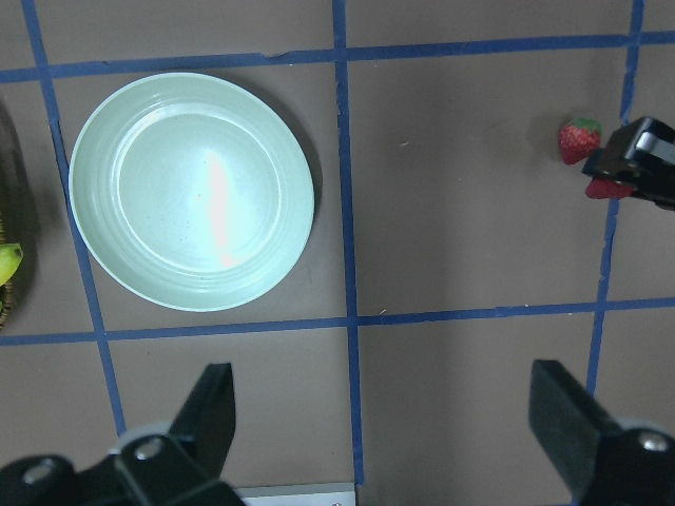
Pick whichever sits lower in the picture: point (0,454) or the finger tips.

Point (0,454).

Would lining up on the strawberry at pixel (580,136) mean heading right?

Yes.

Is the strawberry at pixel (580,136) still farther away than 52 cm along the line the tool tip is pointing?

No.

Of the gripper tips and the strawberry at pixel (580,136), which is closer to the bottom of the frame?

The gripper tips.

